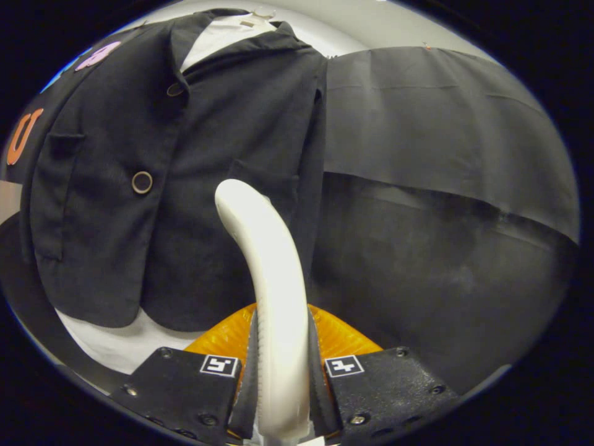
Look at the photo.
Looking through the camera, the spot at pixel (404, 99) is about 16 inches away.
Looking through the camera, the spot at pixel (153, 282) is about 7 inches away.
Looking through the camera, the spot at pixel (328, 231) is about 23 inches away.
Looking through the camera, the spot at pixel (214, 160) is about 8 inches away.
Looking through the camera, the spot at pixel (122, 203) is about 6 inches away.
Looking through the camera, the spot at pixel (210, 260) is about 8 inches away.
